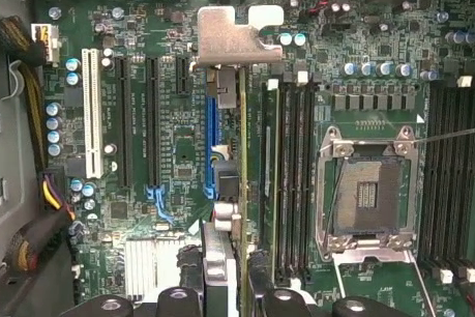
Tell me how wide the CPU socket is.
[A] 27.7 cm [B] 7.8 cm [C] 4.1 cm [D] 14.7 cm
[B]
